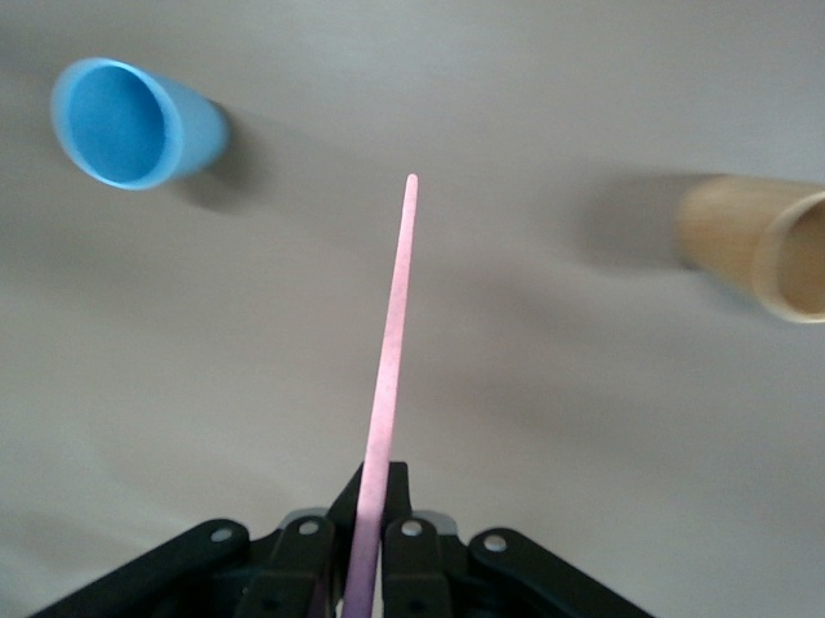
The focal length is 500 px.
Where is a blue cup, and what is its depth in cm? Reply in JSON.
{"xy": [133, 128], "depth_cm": 38.7}
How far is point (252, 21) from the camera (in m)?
0.387
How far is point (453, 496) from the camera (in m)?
0.523
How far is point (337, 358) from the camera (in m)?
0.478
